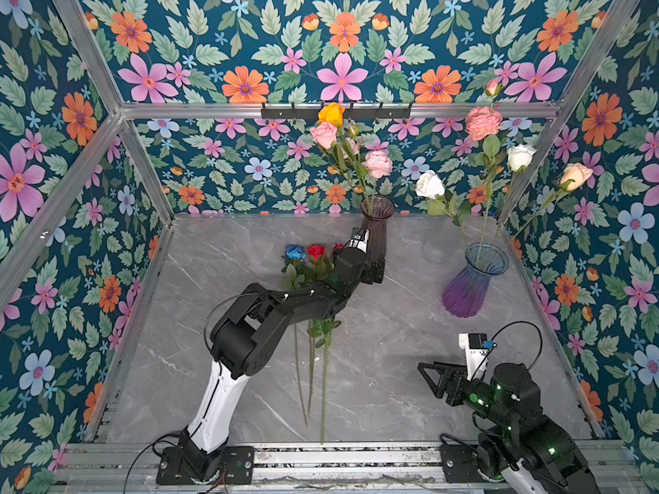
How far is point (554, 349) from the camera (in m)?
0.97
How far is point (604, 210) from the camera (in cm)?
83.1
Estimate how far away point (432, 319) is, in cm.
97.5
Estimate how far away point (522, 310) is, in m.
1.00
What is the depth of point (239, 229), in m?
1.19
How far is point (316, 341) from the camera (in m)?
0.93
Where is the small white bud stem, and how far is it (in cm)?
(520, 156), 74.7 cm
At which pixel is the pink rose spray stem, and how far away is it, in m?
(326, 135), 0.804 m
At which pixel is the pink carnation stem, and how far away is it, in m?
(485, 125), 0.758 m
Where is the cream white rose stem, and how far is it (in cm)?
(575, 174), 71.8 cm
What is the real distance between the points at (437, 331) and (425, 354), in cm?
8.3
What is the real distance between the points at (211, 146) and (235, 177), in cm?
12.8
